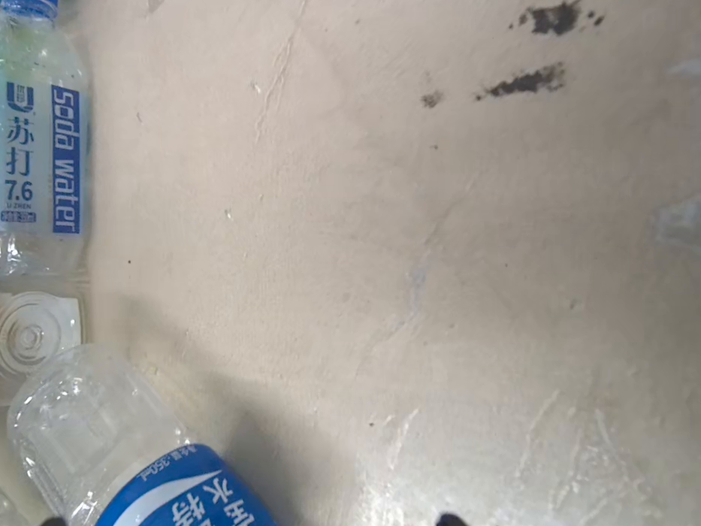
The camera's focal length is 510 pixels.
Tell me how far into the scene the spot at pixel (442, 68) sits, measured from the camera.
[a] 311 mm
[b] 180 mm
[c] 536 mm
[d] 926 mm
[b] 180 mm
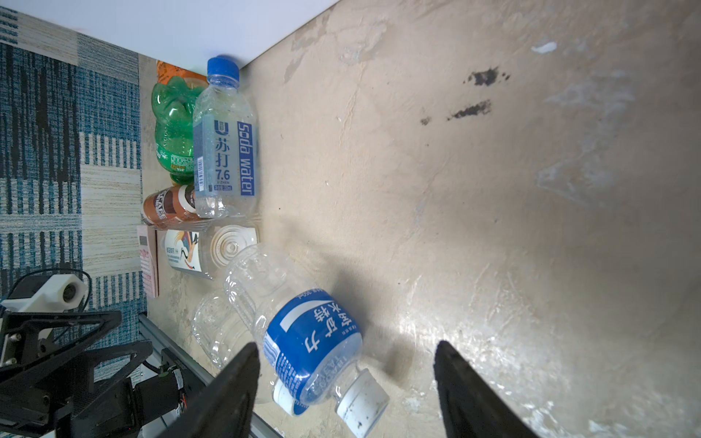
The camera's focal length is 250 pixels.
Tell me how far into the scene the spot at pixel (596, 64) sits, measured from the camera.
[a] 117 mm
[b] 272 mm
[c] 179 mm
[a] 117 mm
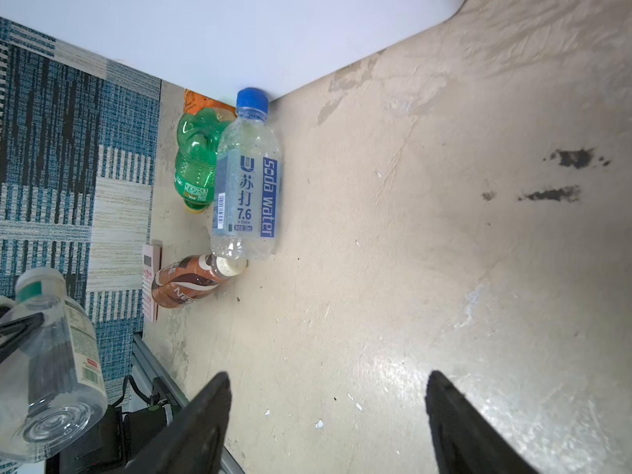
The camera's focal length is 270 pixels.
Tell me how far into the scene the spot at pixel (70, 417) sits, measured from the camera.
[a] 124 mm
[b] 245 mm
[b] 245 mm
